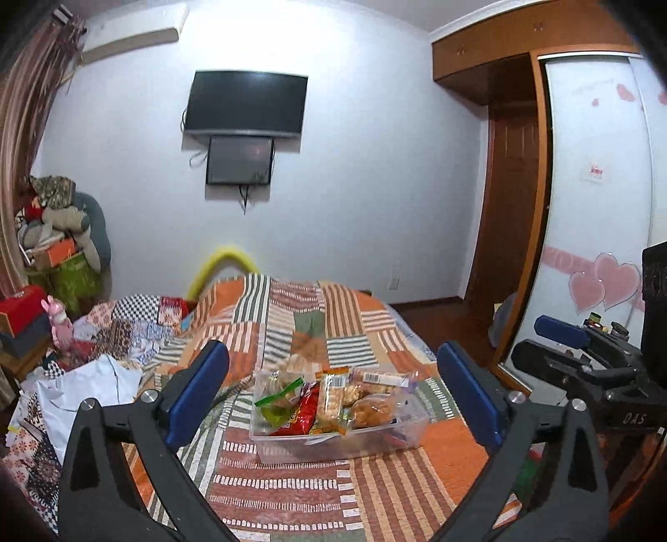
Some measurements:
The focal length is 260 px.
Input: What's the camera's distance to point (460, 358)?
Output: 9.4 centimeters
Input: How far from the camera would you say point (464, 87) is?
Output: 153.1 centimeters
Input: 200 centimeters: is point (197, 111) farther than that from the camera?
Output: no
